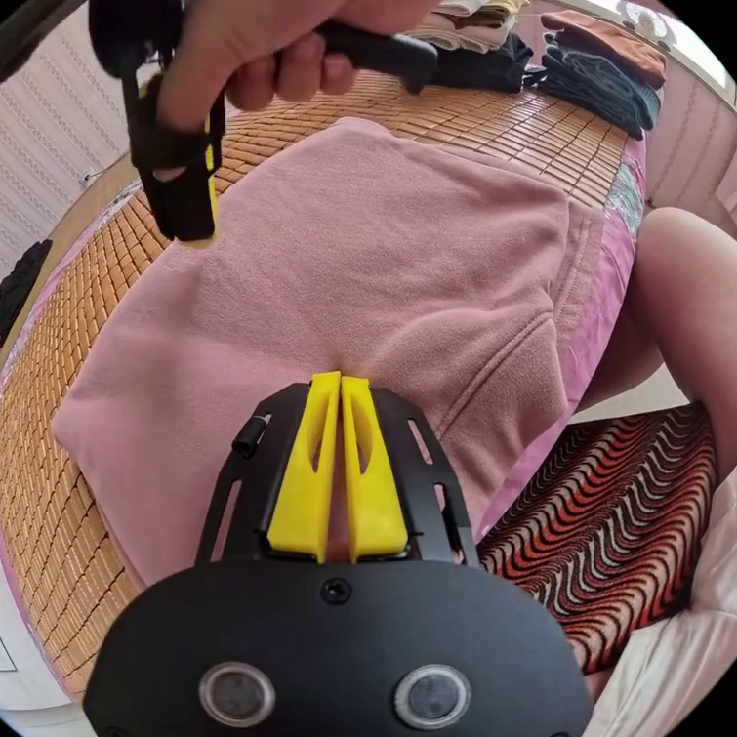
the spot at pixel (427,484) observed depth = 75mm
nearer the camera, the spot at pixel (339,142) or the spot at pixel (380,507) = The spot at pixel (380,507)
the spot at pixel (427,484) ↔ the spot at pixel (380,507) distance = 16mm
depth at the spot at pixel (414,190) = 192mm
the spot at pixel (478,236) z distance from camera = 173mm
